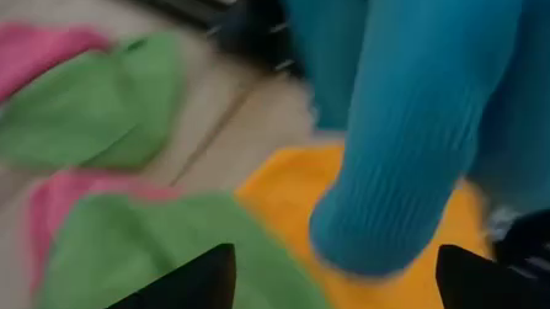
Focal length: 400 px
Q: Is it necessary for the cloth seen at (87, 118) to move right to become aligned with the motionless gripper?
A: yes
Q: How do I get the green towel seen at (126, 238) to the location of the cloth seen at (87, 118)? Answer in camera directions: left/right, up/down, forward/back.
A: 78 mm left; 117 mm up; 82 mm forward
